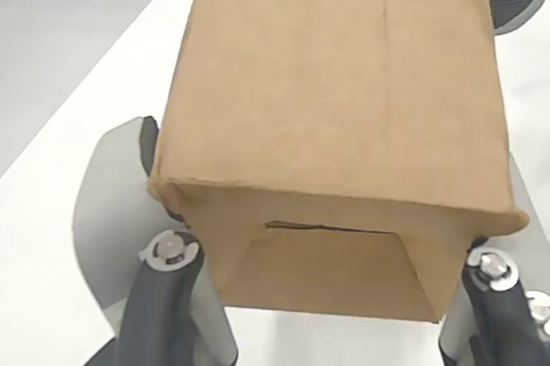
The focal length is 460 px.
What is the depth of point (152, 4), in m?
0.586
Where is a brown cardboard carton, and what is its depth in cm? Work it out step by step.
Location: (331, 149)
Endpoints: (169, 95), (508, 176)
Size in the image = √((508 − 169)² + (176 − 95)²) = 349 px
Physical size ≈ 7.7 cm
Depth = focal length × physical size ÷ size in the image = 460 × 7.7 ÷ 349 = 10.1 cm
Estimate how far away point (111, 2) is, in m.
1.987
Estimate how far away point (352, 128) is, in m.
0.102
